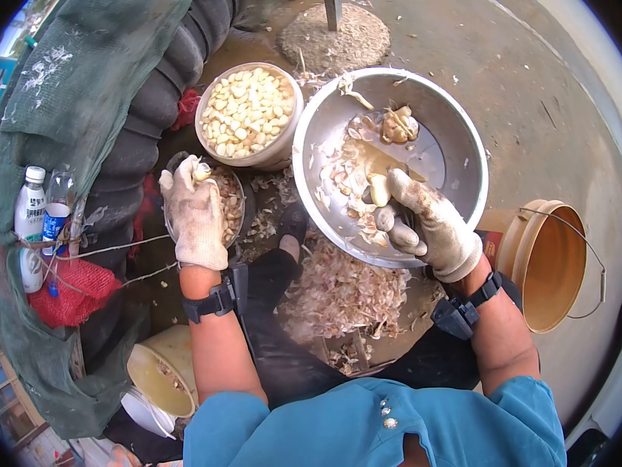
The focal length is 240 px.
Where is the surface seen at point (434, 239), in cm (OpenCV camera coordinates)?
(12.6, 0.5, 22.1)

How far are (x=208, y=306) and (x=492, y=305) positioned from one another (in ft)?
1.094

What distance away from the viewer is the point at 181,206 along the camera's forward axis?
0.762 ft

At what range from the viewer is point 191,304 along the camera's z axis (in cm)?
23.3

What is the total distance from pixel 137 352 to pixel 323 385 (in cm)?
81.6

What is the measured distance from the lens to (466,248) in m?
0.214

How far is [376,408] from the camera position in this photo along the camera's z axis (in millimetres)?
232

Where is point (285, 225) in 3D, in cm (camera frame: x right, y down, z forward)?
(-7.4, -2.4, 70.1)

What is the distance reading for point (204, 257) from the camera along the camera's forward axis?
22.6cm

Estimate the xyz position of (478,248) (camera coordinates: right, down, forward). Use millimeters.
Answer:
(185, 16, 215)

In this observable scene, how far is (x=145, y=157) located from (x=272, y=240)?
1.498ft

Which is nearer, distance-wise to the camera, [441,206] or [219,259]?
[441,206]

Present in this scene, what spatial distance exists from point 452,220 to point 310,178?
0.716 ft

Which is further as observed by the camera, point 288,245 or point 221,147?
point 288,245

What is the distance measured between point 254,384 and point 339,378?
185 millimetres

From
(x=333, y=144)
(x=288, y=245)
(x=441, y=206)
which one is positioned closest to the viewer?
(x=441, y=206)

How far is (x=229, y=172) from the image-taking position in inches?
26.34

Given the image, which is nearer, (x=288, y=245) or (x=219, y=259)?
(x=219, y=259)

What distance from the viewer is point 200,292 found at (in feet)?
0.761

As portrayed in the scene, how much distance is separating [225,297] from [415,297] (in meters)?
0.664

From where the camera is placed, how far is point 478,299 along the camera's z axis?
0.224 meters

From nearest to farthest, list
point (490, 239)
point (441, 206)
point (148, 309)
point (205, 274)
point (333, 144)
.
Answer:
1. point (441, 206)
2. point (205, 274)
3. point (333, 144)
4. point (490, 239)
5. point (148, 309)

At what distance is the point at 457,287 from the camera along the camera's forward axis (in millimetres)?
250
